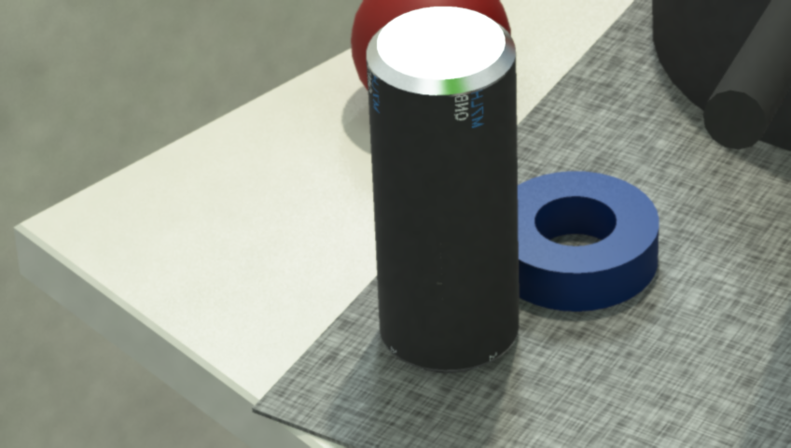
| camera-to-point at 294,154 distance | 49 inches |
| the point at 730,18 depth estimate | 47 inches |
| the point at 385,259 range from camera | 43 inches |
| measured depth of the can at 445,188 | 42 inches |
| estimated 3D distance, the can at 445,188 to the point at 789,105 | 8 inches |
